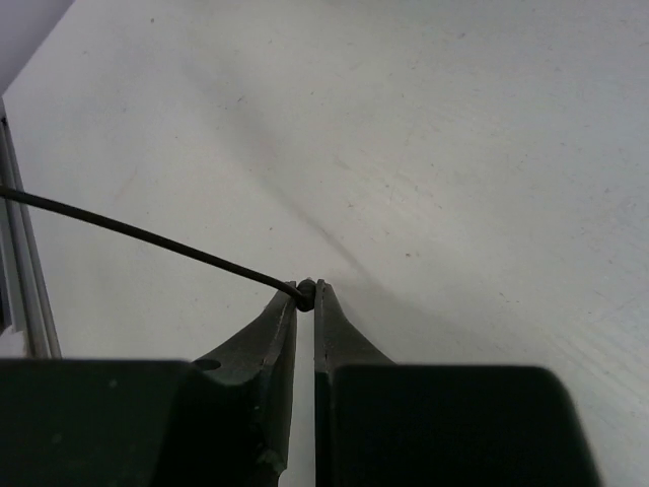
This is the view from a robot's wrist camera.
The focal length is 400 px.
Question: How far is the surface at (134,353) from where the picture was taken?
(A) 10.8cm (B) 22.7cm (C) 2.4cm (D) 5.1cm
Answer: (B) 22.7cm

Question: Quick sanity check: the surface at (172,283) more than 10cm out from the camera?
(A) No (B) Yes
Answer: (B) Yes

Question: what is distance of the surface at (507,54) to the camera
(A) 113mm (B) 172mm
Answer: (B) 172mm

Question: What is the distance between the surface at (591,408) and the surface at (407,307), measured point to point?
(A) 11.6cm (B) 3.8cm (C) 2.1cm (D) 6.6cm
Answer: (D) 6.6cm

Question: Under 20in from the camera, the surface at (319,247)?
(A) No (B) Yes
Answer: (B) Yes

